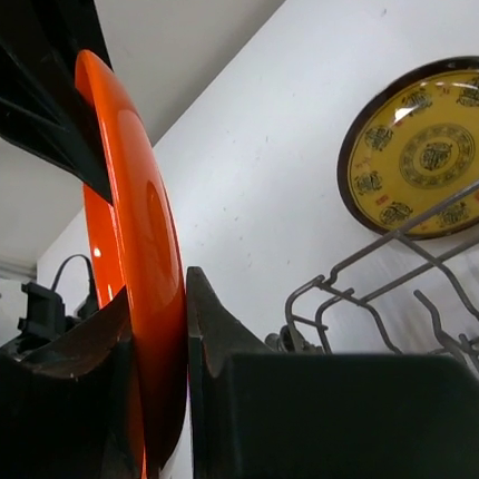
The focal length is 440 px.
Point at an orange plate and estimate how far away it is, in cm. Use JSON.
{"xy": [138, 222], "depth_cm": 10.1}
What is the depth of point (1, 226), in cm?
81.1
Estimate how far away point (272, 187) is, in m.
0.47
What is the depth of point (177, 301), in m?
0.11
